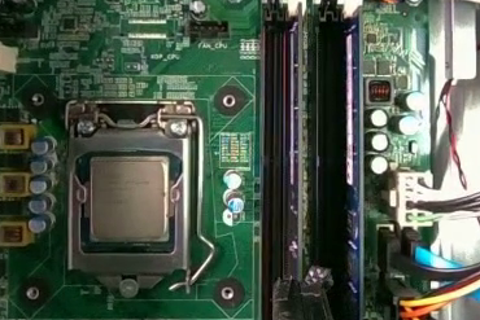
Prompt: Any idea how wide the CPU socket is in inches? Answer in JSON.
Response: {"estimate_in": 1.9}

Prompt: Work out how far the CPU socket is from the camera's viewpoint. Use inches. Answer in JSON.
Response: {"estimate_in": 7.7}

